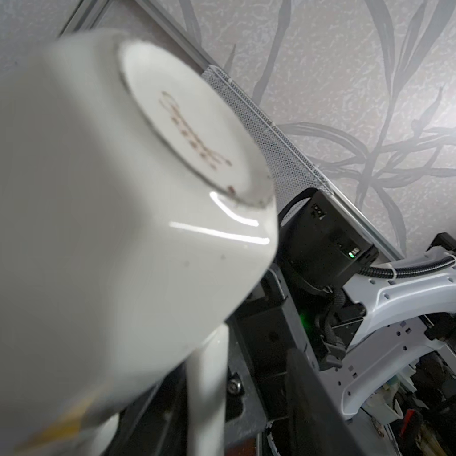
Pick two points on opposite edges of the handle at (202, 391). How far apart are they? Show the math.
Real size ≈ 1.1 cm
Edge pixels: (186, 391), (226, 393)
Apparent size = sqrt((226 - 186)^2 + (393 - 391)^2) = 40 px
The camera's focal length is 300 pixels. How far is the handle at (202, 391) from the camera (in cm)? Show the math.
Depth = focal length * real size / apparent size = 300 * 1.1 / 40 = 8.2 cm
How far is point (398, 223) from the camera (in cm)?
75.7
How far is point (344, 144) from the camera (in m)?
0.707
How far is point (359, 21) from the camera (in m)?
0.638
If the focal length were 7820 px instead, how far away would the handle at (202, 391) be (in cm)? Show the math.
Depth = focal length * real size / apparent size = 7820 * 1.1 / 40 = 215.1 cm
